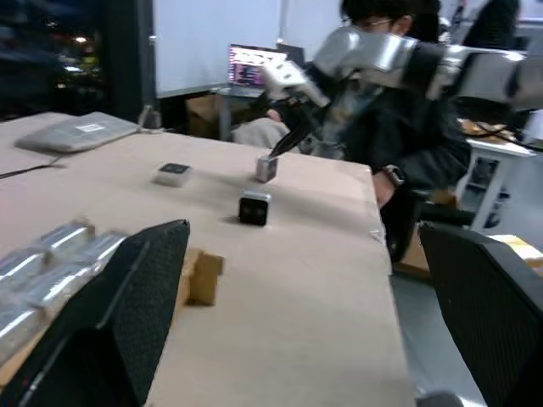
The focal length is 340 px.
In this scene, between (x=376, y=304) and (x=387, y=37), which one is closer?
(x=376, y=304)

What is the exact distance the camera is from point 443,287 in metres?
0.088

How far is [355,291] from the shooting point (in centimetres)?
34.5

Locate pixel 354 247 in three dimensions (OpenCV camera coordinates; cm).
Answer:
(10.5, 5.1, 42.0)

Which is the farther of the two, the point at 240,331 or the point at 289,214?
the point at 289,214

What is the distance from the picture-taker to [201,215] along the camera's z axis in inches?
17.59

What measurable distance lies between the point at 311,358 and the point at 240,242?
17.0 centimetres

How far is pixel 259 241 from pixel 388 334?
17.8 centimetres

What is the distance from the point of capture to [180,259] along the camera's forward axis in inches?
3.60

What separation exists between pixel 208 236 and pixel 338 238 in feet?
0.542

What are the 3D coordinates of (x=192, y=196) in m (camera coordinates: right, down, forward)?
(-0.116, -0.016, 0.495)

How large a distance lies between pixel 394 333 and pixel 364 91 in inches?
11.69

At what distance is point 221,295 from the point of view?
318 millimetres

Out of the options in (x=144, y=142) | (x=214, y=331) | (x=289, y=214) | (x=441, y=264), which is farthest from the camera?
(x=144, y=142)

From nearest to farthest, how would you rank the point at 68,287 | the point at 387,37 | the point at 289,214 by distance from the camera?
the point at 68,287 < the point at 387,37 < the point at 289,214

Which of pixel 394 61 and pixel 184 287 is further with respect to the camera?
pixel 394 61

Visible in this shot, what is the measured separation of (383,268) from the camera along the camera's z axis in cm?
38.9

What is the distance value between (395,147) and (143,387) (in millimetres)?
943

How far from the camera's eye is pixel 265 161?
1.778ft

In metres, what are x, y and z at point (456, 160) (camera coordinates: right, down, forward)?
(0.501, -0.125, 0.892)

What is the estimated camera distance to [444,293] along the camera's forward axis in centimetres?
8.7

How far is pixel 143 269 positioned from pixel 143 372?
0.022 meters

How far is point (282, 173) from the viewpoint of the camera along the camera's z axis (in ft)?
2.025
